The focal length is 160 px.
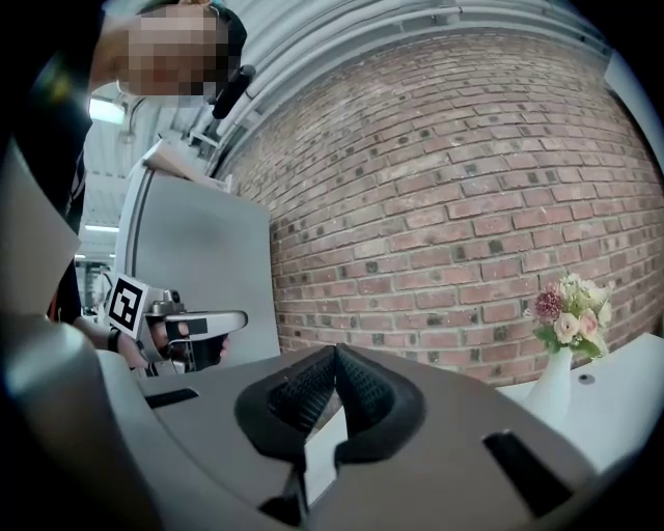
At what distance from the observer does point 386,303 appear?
476 mm

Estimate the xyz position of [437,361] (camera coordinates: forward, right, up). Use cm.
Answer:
(38.0, 30.9, -28.8)

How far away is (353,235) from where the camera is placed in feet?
1.79

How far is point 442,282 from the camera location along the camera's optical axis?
1.289 feet

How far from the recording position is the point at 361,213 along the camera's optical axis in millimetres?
532

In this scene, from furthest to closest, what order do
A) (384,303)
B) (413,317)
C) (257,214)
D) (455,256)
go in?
(257,214), (384,303), (413,317), (455,256)

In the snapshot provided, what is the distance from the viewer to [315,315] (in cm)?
62.3

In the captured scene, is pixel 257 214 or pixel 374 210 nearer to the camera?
pixel 374 210

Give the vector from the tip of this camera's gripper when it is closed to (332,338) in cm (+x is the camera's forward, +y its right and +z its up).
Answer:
(47.0, 0.0, -22.9)

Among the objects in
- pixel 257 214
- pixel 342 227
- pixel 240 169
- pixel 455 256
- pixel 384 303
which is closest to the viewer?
pixel 455 256

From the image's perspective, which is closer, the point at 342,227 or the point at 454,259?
the point at 454,259

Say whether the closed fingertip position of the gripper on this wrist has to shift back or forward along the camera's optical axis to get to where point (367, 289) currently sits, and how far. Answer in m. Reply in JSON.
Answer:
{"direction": "forward", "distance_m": 0.405}

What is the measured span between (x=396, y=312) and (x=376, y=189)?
417mm

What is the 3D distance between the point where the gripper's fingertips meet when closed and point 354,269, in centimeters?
44.3

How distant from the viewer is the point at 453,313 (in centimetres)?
37.0

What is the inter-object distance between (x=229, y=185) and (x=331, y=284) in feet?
4.03

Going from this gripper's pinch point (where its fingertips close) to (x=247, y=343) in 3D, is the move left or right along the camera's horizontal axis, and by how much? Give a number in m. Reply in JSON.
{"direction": "left", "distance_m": 0.323}

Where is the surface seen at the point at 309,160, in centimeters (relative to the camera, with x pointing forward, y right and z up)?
(68.2, -12.1, 51.8)

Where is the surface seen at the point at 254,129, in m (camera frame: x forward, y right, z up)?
(1.120, -0.758, 1.302)

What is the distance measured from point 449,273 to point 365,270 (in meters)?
0.26

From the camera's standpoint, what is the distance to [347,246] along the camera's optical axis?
55.9cm

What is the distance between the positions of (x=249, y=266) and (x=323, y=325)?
378 mm

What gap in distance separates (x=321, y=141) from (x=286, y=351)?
41.52 inches

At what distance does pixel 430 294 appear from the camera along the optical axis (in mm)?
409

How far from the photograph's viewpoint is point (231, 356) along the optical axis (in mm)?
454

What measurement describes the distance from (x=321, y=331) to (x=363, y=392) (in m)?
0.57

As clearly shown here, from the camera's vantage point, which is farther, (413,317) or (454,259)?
(413,317)
